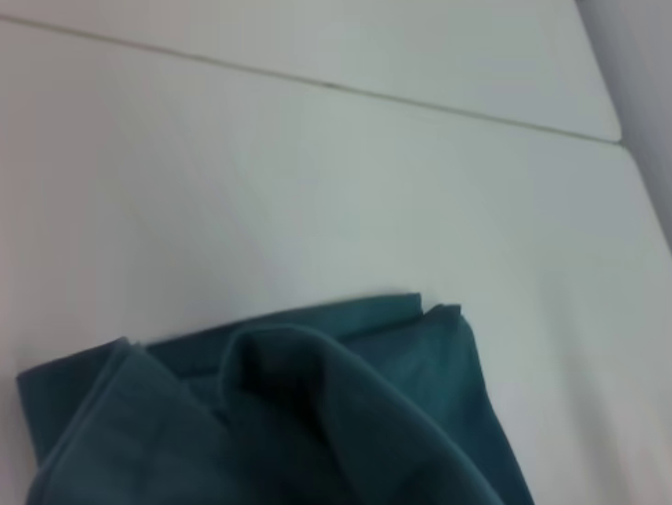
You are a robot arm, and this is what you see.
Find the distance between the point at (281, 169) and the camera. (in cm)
about 50.9 centimeters
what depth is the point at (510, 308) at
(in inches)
about 24.7 inches
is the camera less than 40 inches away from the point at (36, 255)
yes
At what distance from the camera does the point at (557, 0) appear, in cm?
about 91.1 centimeters
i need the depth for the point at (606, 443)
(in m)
about 0.650 meters
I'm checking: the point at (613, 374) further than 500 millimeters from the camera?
yes
